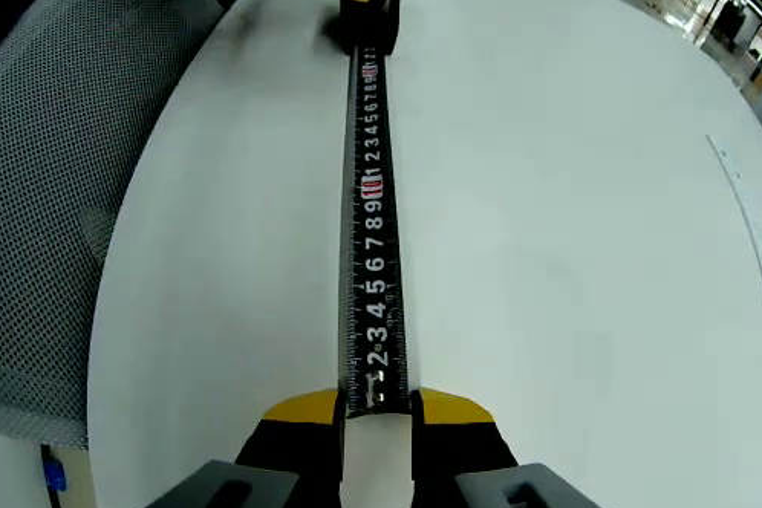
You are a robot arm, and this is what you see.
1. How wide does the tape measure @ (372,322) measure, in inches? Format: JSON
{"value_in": 0.9}
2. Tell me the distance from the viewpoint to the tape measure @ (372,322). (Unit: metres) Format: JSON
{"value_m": 0.118}
